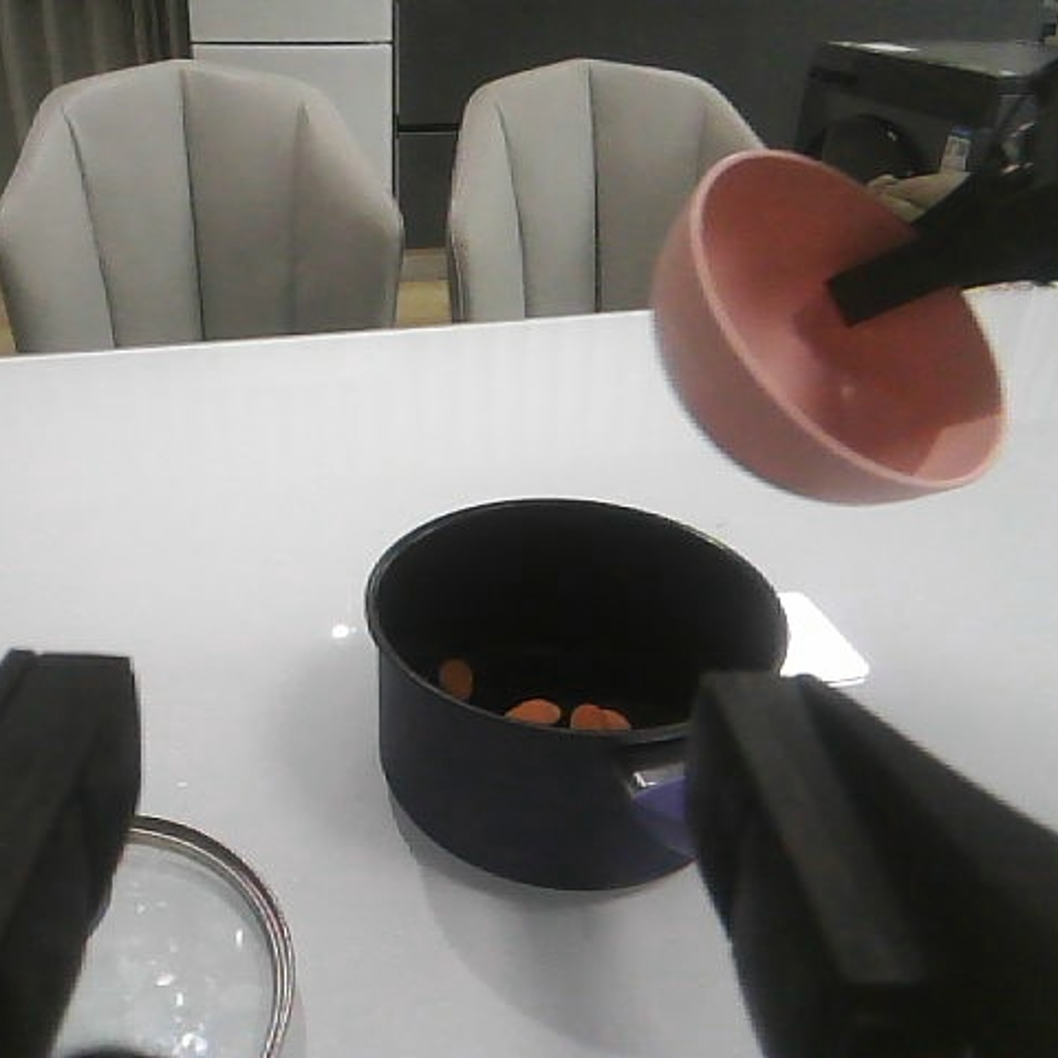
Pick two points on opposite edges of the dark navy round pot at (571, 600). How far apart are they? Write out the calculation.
Real size: about 17.6 cm
Edge pixels: (463, 859), (627, 510)
Apparent size = sqrt((627 - 463)^2 + (859 - 510)^2) = 386 px
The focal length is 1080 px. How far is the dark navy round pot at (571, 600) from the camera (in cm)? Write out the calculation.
Distance = focal length * real size / apparent size = 1080 * 17.6 / 386 = 49.2 cm
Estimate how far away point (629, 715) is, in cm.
51.0
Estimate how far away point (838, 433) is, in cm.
40.1
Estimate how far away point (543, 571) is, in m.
0.532
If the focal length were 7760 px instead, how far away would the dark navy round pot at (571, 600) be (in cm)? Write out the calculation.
Distance = focal length * real size / apparent size = 7760 * 17.6 / 386 = 353.8 cm
